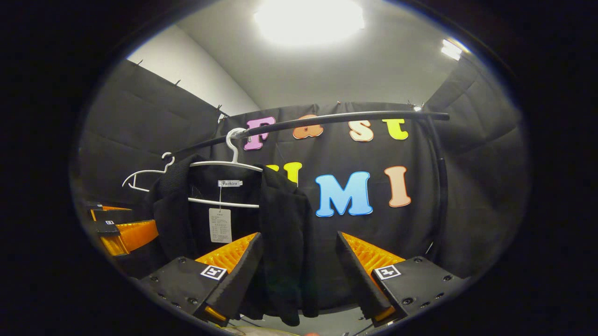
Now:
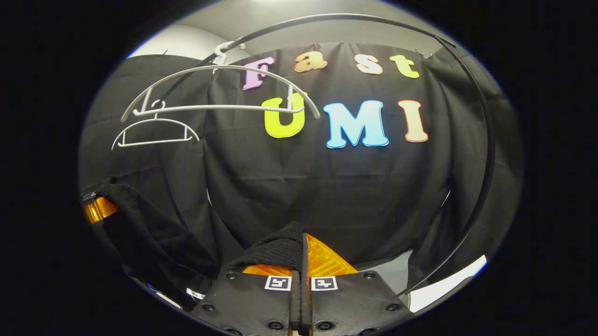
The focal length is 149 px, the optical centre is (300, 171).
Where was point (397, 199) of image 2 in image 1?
hidden
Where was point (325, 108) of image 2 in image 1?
[317, 179]
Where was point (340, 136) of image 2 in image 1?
[328, 206]
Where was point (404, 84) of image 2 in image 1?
[393, 148]
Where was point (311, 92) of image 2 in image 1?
[306, 161]
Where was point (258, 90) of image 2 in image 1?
[258, 153]
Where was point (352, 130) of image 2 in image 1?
[340, 201]
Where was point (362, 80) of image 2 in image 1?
[354, 148]
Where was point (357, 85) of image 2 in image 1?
[348, 154]
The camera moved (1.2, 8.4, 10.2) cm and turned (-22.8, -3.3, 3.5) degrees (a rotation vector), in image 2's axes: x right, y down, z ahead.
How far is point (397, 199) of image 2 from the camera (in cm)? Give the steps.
Match in image 1: hidden, so can't triangulate
Depth ≈ 72.3 cm
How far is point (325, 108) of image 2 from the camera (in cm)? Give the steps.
Match in image 1: (317, 179)
Lens distortion: too large to triangulate
Depth ≈ 77.2 cm
